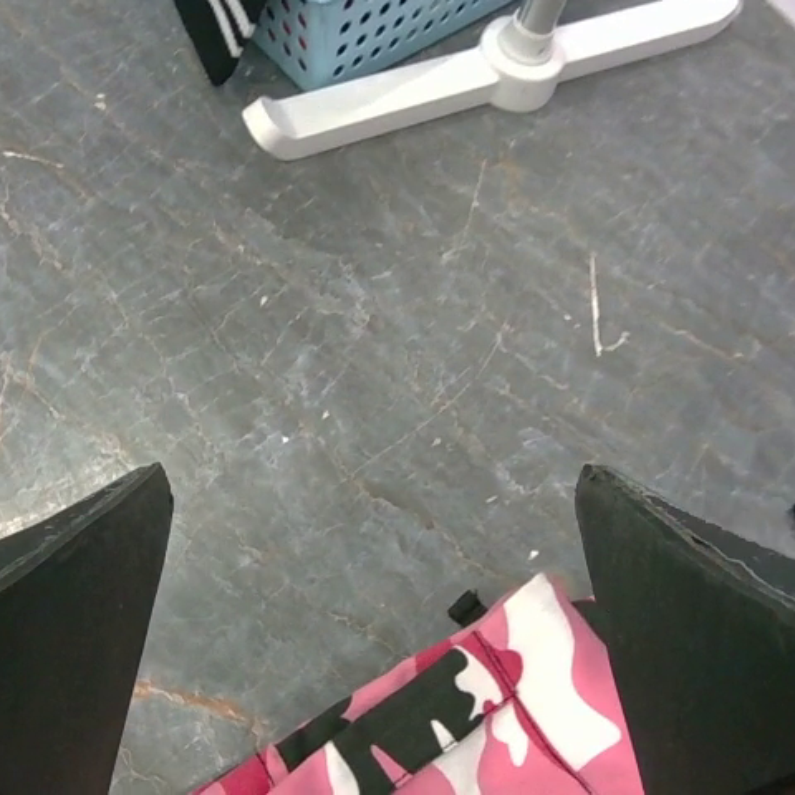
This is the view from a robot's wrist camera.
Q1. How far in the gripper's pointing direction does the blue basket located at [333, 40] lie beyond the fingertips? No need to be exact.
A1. Roughly 33 cm ahead of the tips.

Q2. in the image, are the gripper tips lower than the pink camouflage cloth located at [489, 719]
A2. No.

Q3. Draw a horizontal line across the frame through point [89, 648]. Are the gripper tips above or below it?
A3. In the frame, the gripper tips are above point [89, 648].

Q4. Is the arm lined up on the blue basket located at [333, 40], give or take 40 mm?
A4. No

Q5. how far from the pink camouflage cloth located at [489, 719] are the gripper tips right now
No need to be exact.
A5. It's 18 cm.

